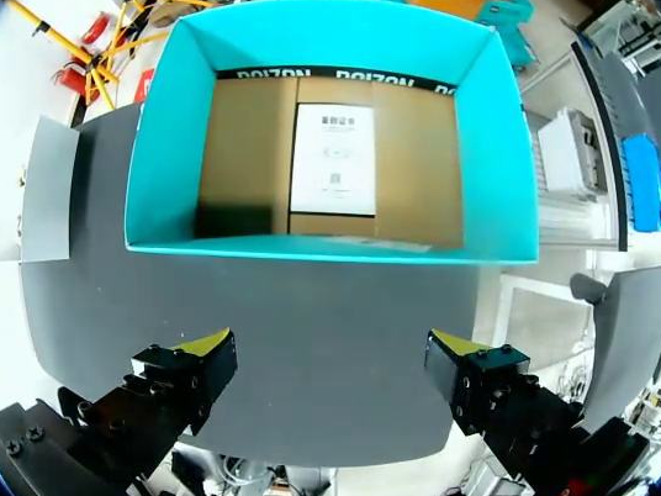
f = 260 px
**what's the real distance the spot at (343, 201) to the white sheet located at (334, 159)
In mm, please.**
60 mm

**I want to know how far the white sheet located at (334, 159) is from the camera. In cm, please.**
34.5 cm

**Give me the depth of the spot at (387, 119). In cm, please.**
33.8 cm

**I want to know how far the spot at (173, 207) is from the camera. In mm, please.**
273 mm

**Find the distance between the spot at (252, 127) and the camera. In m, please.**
0.341 m

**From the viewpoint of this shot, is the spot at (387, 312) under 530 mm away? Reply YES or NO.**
YES

